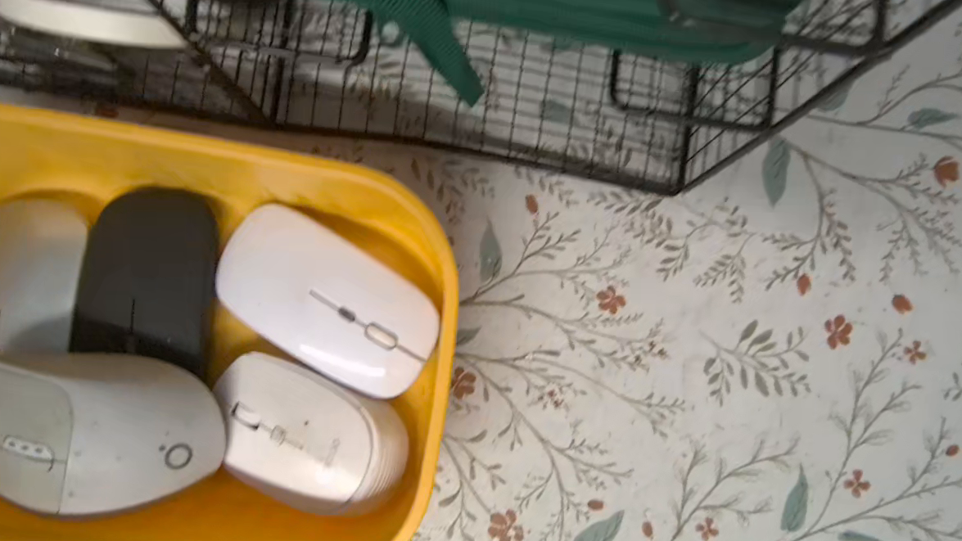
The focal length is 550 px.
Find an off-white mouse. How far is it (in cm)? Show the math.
Pixel: (318, 446)
Endpoints: (217, 400), (397, 481)
Size in pixels = sqrt((397 - 217)**2 + (481 - 400)**2) = 197 px
Physical size ~ 9.5 cm
Depth = focal length * physical size / size in pixels = 550 * 9.5 / 197 = 26.5 cm
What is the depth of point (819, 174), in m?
0.31
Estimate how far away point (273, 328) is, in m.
0.27
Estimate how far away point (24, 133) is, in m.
0.24
